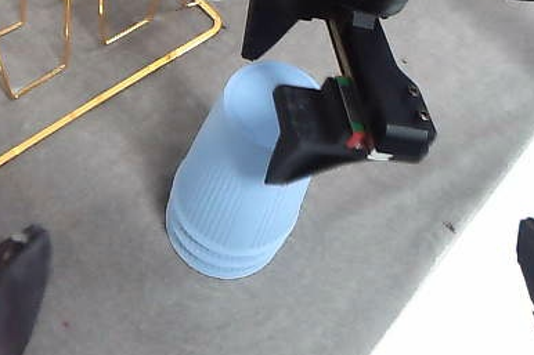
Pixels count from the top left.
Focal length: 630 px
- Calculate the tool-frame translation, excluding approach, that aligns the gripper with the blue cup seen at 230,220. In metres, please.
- The gripper should go 0.033 m left and 0.125 m down.
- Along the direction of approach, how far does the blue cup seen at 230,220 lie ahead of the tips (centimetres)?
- Close to 20.4 cm.
